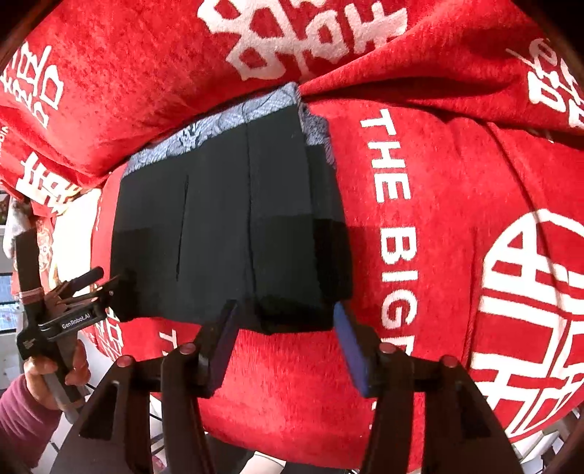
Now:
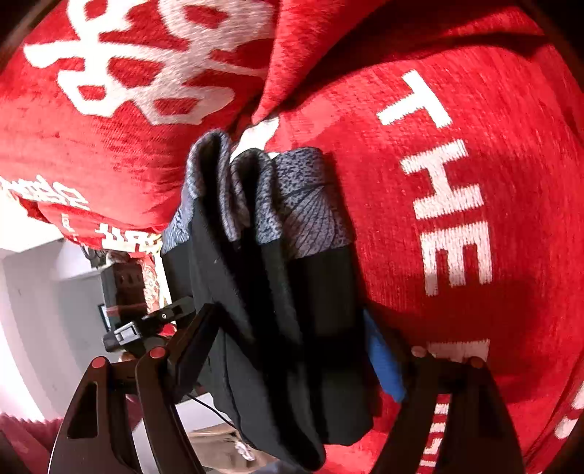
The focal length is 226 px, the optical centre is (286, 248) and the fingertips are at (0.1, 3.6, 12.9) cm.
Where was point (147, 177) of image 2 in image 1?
[155, 99]
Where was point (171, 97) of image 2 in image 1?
[259, 53]
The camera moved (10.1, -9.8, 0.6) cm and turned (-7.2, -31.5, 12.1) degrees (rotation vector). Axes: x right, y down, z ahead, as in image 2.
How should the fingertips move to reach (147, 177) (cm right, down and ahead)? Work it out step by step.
Match in image 1: (155, 99)
Lens distortion: too large to triangulate
Depth ≈ 23.7 cm
Right of the camera ≈ -17.8 cm
Down from the camera ≈ -9.0 cm
From the fingertips = (right, down, depth) − fingertips = (-17.8, -9.0, 23.7) − (0.1, 3.6, 12.9) = (-17.9, -12.6, 10.8) cm
Between the fingers? no
